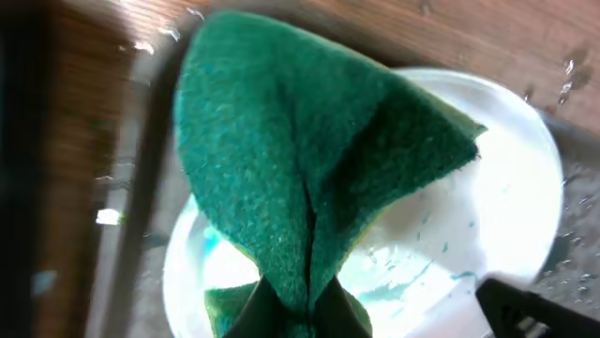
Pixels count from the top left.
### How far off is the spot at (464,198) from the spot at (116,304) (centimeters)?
Roughly 19 cm

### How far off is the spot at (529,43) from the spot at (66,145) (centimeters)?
Roughly 20 cm

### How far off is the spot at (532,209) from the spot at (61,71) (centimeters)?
Roughly 23 cm

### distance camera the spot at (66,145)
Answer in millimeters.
Roughly 122 mm

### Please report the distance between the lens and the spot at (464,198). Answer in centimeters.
Roughly 15 cm

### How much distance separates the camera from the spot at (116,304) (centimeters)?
Roughly 15 cm

